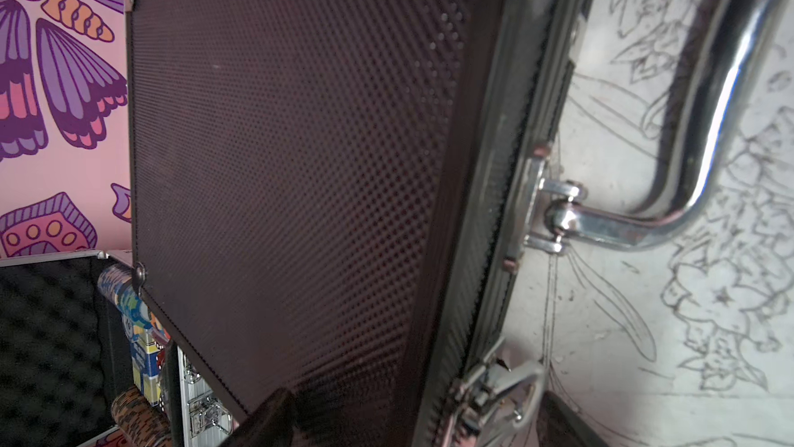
To reach the medium case at (288, 181), the hand has to go left.
From the end effector fingertips to the handle at (699, 136) it is 4.2 inches.
Moving straight along its axis, the tool tip reaches the level of the medium case at (288, 181) after 1.0 inches.
